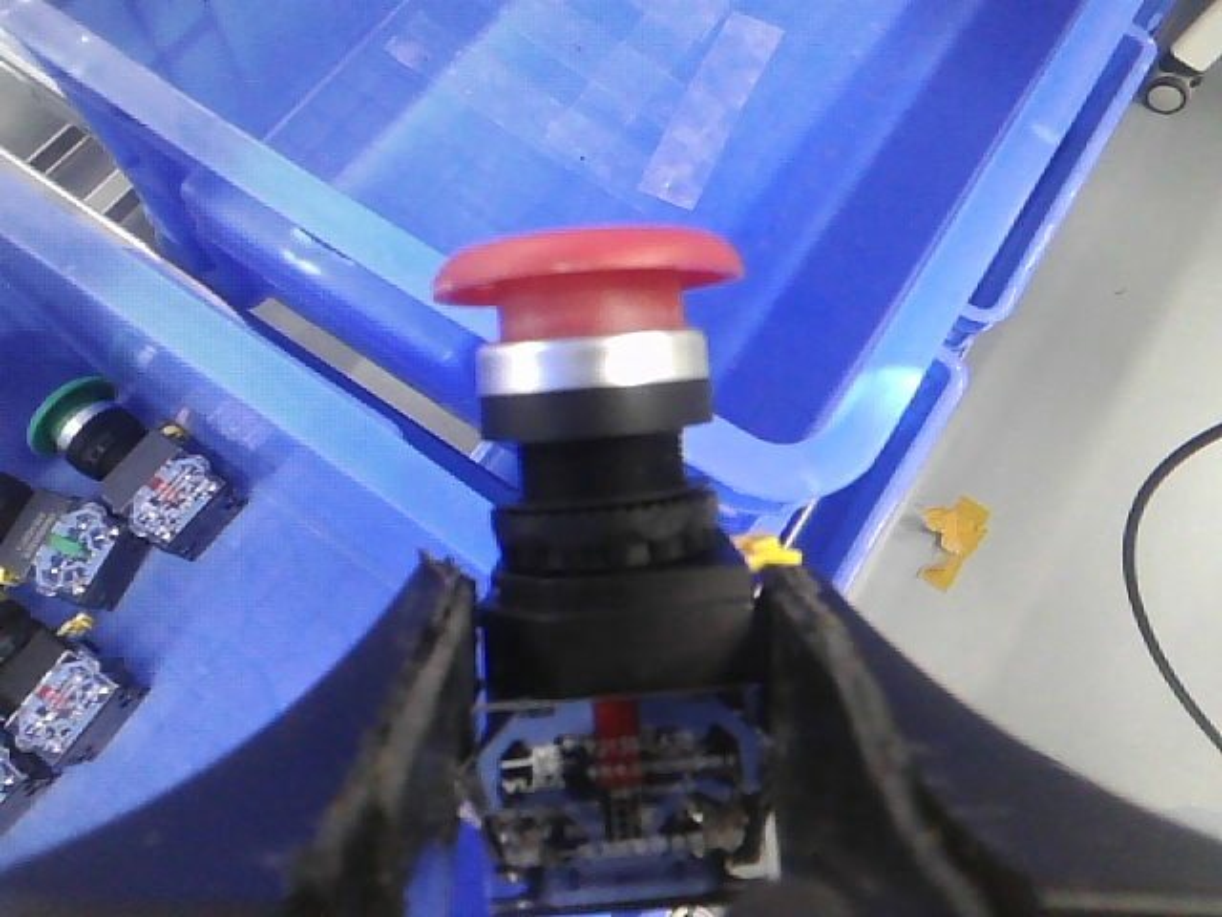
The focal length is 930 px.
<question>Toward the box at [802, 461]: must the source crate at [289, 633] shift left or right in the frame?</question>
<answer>right</answer>
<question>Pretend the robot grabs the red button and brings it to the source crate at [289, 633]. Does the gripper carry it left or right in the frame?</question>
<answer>left</answer>
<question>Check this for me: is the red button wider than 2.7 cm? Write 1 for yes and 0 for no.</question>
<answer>0</answer>
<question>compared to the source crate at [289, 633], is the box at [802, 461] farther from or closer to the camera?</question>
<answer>closer</answer>
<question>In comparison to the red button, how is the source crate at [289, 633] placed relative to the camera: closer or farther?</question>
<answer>farther</answer>
